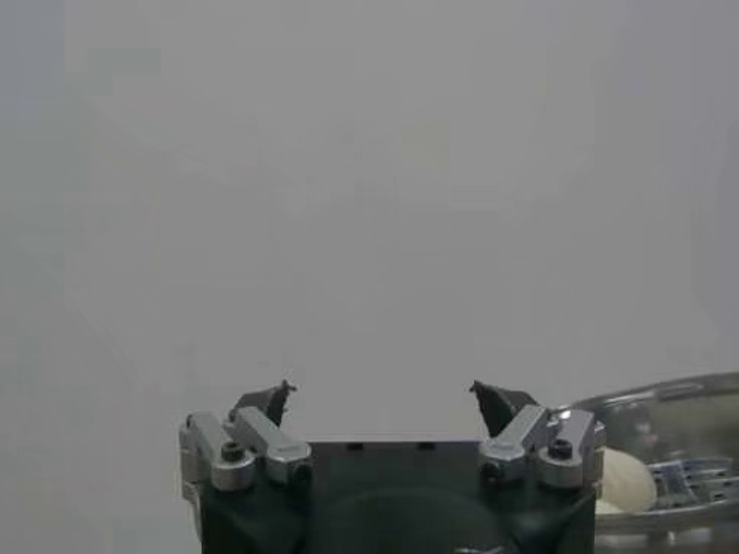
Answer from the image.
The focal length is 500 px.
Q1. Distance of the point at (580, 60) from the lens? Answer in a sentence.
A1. From the viewpoint of this photo, the point at (580, 60) is 72.8 centimetres away.

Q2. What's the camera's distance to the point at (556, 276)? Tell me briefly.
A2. The point at (556, 276) sits 70.1 centimetres from the camera.

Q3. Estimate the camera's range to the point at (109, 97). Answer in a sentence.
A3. From the look of it, the point at (109, 97) is 63.1 centimetres from the camera.

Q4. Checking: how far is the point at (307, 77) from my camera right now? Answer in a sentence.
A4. From the look of it, the point at (307, 77) is 67.0 centimetres from the camera.

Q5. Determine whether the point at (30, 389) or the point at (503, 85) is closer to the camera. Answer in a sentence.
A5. Of the point at (30, 389) and the point at (503, 85), the shallower in depth is the point at (30, 389).

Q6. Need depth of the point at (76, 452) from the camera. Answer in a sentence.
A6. The point at (76, 452) lies at roughly 60.4 centimetres from the camera.

